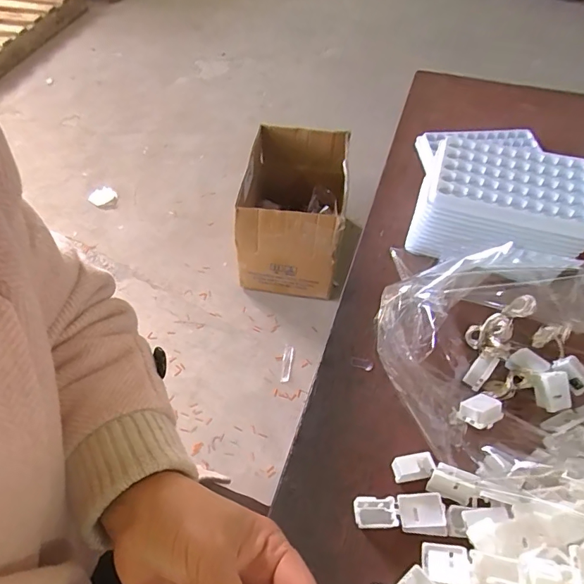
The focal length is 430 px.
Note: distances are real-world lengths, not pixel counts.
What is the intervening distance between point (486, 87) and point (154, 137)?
144.7 cm

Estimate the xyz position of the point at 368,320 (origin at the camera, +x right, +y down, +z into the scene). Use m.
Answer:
(0.067, 0.025, 0.382)

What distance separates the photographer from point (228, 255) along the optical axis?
138.4cm

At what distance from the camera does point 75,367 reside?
29.2 cm

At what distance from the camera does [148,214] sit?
4.807 feet

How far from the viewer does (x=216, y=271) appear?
1349 millimetres

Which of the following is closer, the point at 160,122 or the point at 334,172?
the point at 334,172

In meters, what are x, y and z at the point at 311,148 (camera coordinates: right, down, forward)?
(0.053, -0.424, 1.301)

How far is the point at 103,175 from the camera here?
1.599 metres

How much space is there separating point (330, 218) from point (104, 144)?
117.8 centimetres

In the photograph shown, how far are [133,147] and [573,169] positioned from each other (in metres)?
1.657

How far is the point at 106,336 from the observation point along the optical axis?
12.38 inches

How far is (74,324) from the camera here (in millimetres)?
310

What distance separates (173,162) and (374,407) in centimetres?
155.1

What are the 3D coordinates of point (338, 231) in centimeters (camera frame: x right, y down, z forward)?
(11.2, -14.7, 107.4)

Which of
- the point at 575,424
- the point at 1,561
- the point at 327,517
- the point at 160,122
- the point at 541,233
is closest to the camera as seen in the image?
the point at 1,561

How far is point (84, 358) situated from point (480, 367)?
297 millimetres

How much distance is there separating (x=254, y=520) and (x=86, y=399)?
136 mm

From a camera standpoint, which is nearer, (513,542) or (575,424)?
(513,542)

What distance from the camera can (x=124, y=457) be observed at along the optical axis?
0.802ft

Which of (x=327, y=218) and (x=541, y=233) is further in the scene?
(x=327, y=218)

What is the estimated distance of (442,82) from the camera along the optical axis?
620 millimetres

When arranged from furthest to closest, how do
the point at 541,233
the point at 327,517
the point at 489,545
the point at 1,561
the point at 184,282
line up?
the point at 184,282
the point at 541,233
the point at 327,517
the point at 489,545
the point at 1,561
